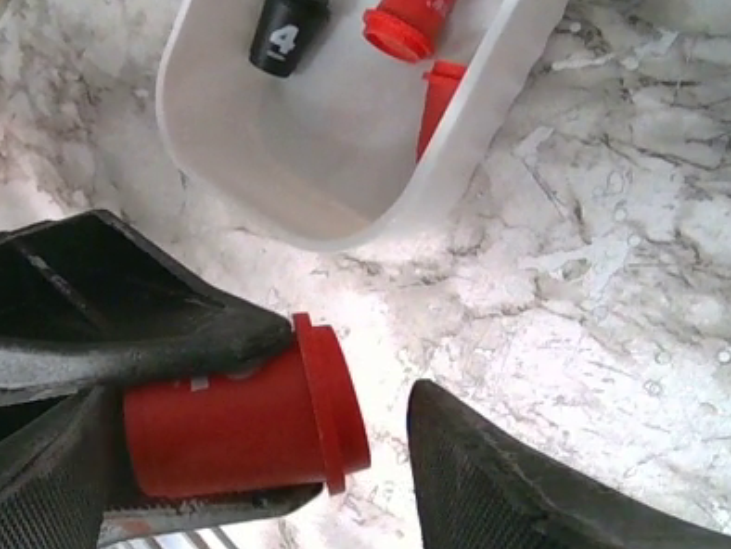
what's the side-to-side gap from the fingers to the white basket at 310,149 right 26 millimetres
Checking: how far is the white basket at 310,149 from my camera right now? 379 millimetres
